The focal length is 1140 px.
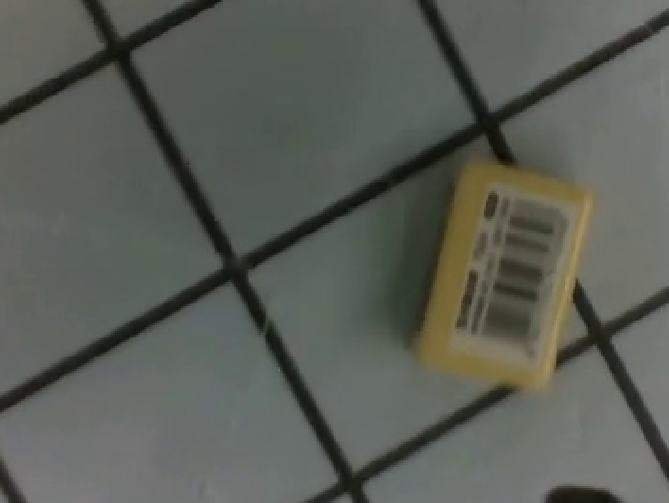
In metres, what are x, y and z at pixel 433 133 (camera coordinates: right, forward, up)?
(0.018, 0.208, 0.022)

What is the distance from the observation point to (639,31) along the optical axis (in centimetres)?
21.0

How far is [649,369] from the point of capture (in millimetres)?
210

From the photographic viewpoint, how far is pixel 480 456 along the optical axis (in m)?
0.21

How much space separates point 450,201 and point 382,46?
31 mm

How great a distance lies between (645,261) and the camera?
8.28 inches

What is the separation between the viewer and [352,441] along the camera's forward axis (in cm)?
20.7

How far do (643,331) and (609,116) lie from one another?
0.04 m

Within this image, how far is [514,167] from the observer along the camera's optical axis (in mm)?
208

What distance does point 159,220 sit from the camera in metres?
0.21

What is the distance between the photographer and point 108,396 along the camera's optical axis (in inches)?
8.05

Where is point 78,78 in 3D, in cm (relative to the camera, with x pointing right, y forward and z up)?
(-4.6, 20.5, 3.1)

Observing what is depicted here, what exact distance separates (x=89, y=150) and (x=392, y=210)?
0.06 m

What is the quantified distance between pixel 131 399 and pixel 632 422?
0.301 ft
